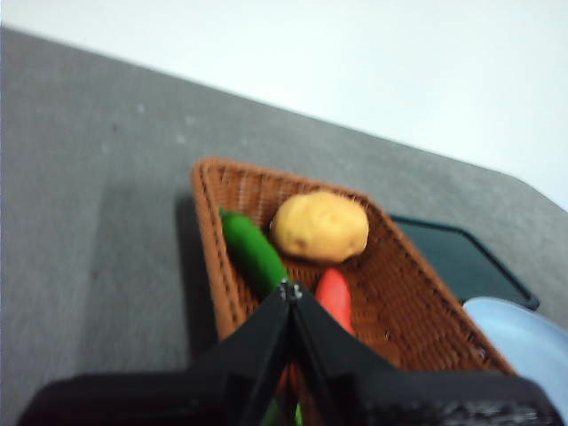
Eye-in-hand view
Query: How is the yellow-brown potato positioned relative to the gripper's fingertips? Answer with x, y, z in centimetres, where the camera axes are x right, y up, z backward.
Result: (2.5, 1.6, -19.6)
